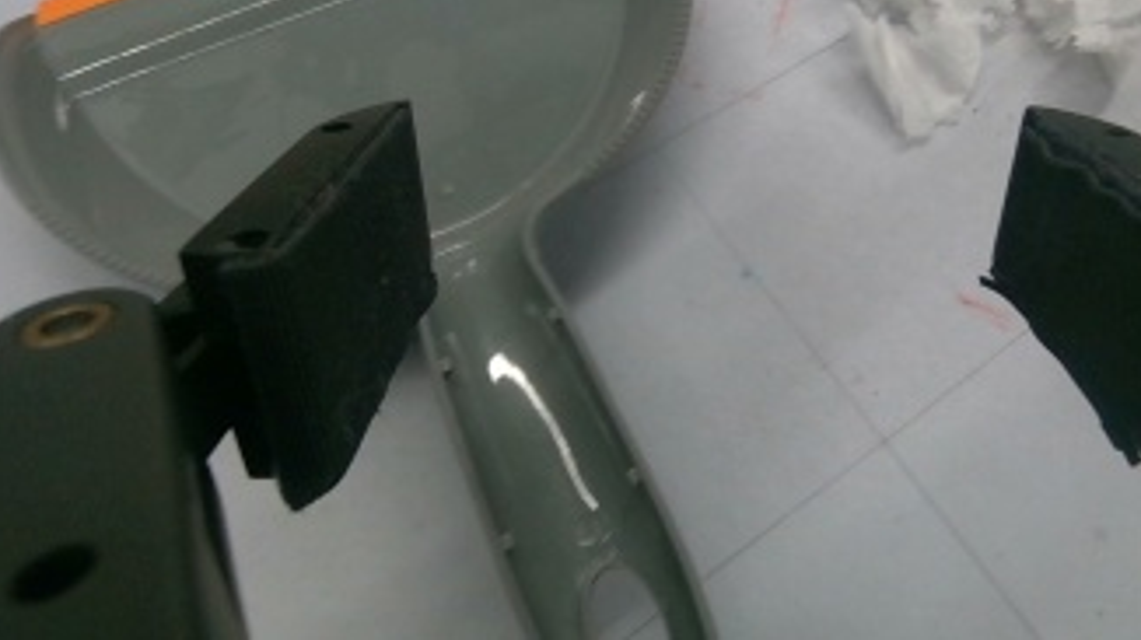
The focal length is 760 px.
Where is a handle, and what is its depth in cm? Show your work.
Position in the image: (561, 480)
Opposite edges: (484, 492), (617, 430)
Size in pixels = sqrt((617 - 484)**2 + (492 - 430)**2) = 147 px
Physical size ~ 2.9 cm
Distance from the camera = focal length * physical size / size in pixels = 760 * 2.9 / 147 = 15.0 cm
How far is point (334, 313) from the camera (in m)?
0.078
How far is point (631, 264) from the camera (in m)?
0.184
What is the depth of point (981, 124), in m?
0.202
